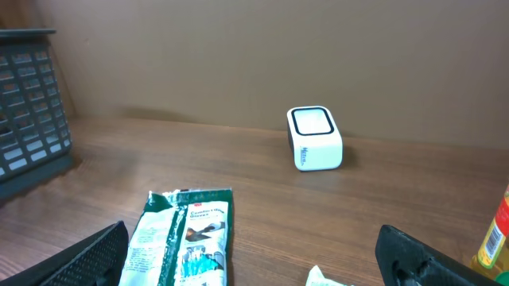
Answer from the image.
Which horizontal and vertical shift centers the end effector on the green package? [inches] 3.6 in left, then 6.9 in down
